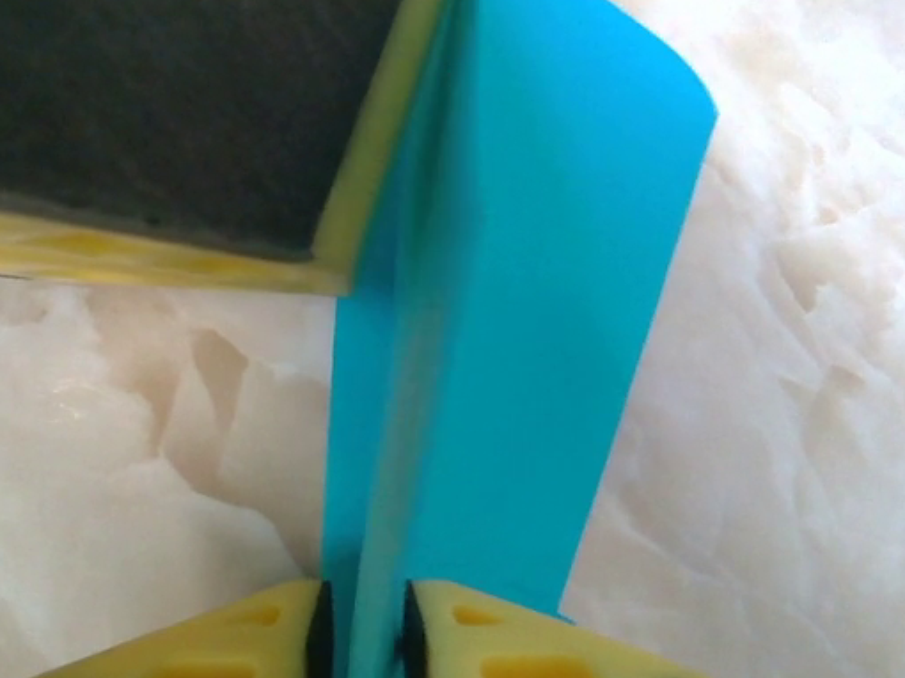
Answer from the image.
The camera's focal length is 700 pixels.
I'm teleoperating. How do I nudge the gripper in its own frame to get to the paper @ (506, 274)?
right: 0.024 m; up: 0.031 m; forward: 0.047 m
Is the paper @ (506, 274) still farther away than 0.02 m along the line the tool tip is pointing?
yes
